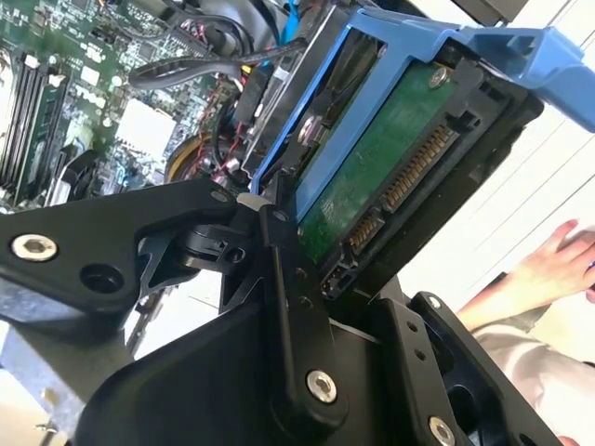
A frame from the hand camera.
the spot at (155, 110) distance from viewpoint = 33.8 cm
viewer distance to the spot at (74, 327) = 6.3 cm
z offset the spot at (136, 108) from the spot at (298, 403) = 27.4 cm
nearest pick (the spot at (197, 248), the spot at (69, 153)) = The spot at (197, 248)
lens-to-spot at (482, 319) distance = 54.0 cm
